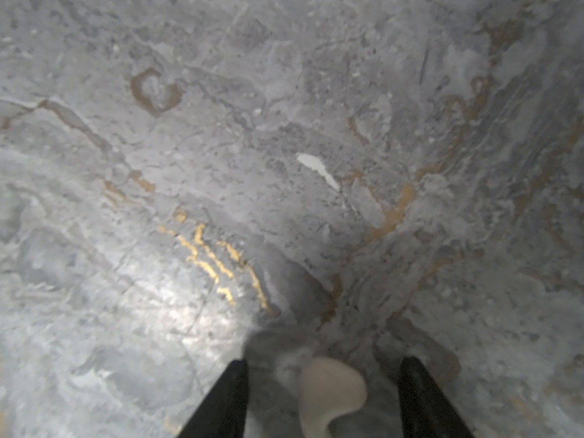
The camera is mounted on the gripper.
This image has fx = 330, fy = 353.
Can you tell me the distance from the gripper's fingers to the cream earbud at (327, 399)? roughly 0.6 centimetres
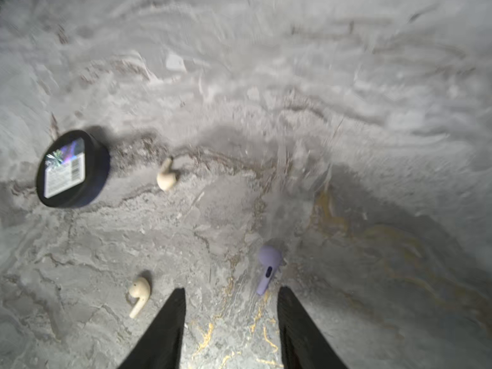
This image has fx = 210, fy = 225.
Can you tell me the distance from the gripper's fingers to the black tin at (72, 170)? roughly 22.2 centimetres
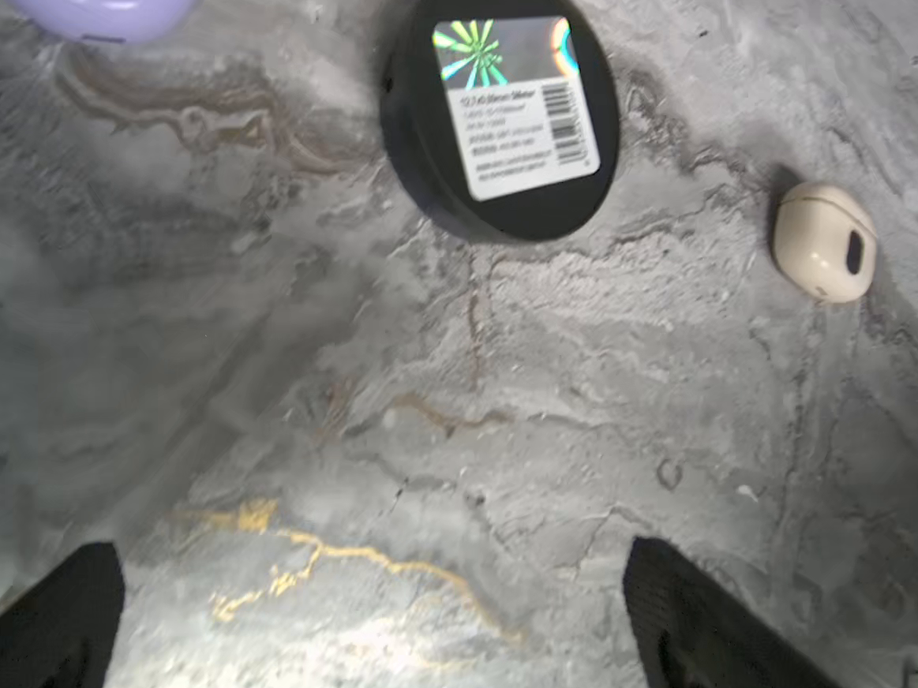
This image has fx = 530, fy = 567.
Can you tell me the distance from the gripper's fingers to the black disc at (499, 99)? roughly 12.5 centimetres
